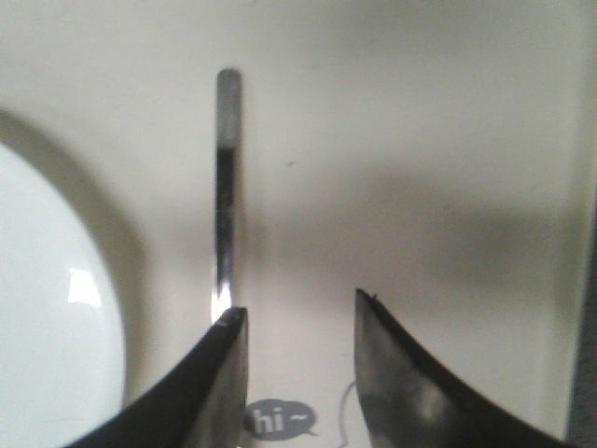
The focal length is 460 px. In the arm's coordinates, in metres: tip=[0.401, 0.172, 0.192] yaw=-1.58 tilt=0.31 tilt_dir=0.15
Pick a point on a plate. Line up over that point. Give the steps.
Plate: at (47, 327)
Going straight down, the gripper lands at: (314, 284)
Gap right in the image ≈ -0.106 m
Gap up in the image ≈ -0.013 m
Image right, in the arm's axes = (cos(yaw), sin(yaw)) = (cos(-1.58), sin(-1.58)) = (-0.009, -1.000)
Image up, in the arm's axes = (-sin(yaw), cos(yaw)) = (1.000, -0.009)
Move = gap right · image right + gap up · image up = -0.106 · (-0.009, -1.000) + (-0.013) · (1.000, -0.009) = (-0.012, 0.106) m
Target = tip + move = (0.401, 0.172) + (-0.012, 0.106) = (0.389, 0.278) m
Distance to move = √((-0.012)² + 0.106²) = 0.107 m
Lined up before the move (within 0.02 m)? 0.107 ≥ 0.02, so no
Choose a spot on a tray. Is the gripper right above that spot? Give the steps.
Tray: at (420, 140)
Going straight down, the gripper lands at: (314, 284)
Gap right in the image ≈ 0.042 m
Gap up in the image ≈ 0.055 m
Image right, in the arm's axes = (cos(yaw), sin(yaw)) = (cos(-1.58), sin(-1.58)) = (-0.009, -1.000)
Image up, in the arm's axes = (-sin(yaw), cos(yaw)) = (1.000, -0.009)
Move = gap right · image right + gap up · image up = 0.042 · (-0.009, -1.000) + 0.055 · (1.000, -0.009) = (0.055, -0.042) m
Target = tip + move = (0.401, 0.172) + (0.055, -0.042) = (0.456, 0.130) m
Distance to move = √(0.055² + (-0.042)²) = 0.069 m
Lined up (within 0.02 m)? 0.069 ≥ 0.02, so no
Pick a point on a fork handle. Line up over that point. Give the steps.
Fork handle: at (225, 187)
Going straight down, the gripper lands at: (314, 284)
Gap right in the image ≈ -0.033 m
Gap up in the image ≈ 0.040 m
Image right, in the arm's axes = (cos(yaw), sin(yaw)) = (cos(-1.58), sin(-1.58)) = (-0.009, -1.000)
Image up, in the arm's axes = (-sin(yaw), cos(yaw)) = (1.000, -0.009)
Move = gap right · image right + gap up · image up = -0.033 · (-0.009, -1.000) + 0.040 · (1.000, -0.009) = (0.040, 0.033) m
Target = tip + move = (0.401, 0.172) + (0.040, 0.033) = (0.441, 0.205) m
Distance to move = √(0.040² + 0.033²) = 0.052 m
Lined up before the move (within 0.02 m)? 0.052 ≥ 0.02, so no
